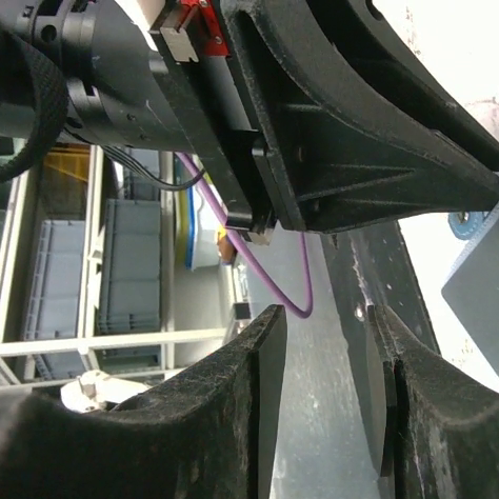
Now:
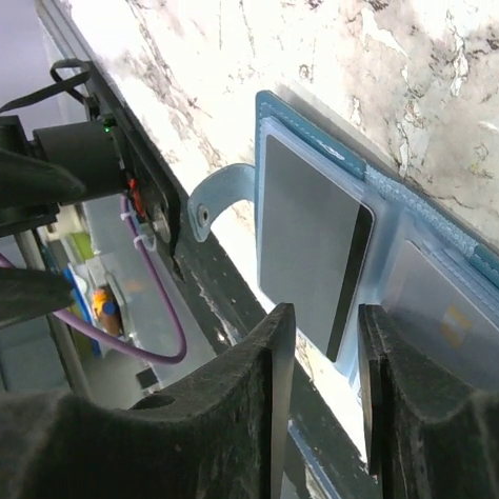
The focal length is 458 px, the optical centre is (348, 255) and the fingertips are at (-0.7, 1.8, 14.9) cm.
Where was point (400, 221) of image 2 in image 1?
out of view
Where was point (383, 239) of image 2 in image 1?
out of view
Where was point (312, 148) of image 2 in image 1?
out of view
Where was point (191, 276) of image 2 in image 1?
[348, 246]
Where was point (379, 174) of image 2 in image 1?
out of view
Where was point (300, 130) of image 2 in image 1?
out of view
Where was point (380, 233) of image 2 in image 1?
out of view
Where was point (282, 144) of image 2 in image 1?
out of view
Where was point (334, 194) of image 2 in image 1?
out of view
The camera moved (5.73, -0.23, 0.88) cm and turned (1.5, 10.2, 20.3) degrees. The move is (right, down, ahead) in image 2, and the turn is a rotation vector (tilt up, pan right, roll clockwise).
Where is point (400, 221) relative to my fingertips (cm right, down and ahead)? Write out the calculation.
In image 1: out of view, so can't triangulate
Estimated depth ≈ 13.4 cm
Right of the camera = (x - centre x) · depth / focal length = (400 - 348) · 13.4 / 458 = 1.5 cm
Down from the camera = (y - centre y) · depth / focal length = (221 - 255) · 13.4 / 458 = -1.0 cm
From the fingertips = (right, down, depth) - fingertips = (1.5, -1.0, 13.4) - (-0.7, 1.8, 14.9) = (2.2, -2.8, -1.5) cm
Is that point where the fingertips would close? no
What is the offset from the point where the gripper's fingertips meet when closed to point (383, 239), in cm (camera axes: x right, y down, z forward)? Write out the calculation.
In image 1: out of view, so can't triangulate
Estimated depth ≈ 14.1 cm
Right of the camera = (x - centre x) · depth / focal length = (383 - 348) · 14.1 / 458 = 1.1 cm
Down from the camera = (y - centre y) · depth / focal length = (239 - 255) · 14.1 / 458 = -0.5 cm
From the fingertips = (right, down, depth) - fingertips = (1.1, -0.5, 14.1) - (-0.7, 1.8, 14.9) = (1.8, -2.3, -0.8) cm
Is that point where the fingertips would close? no
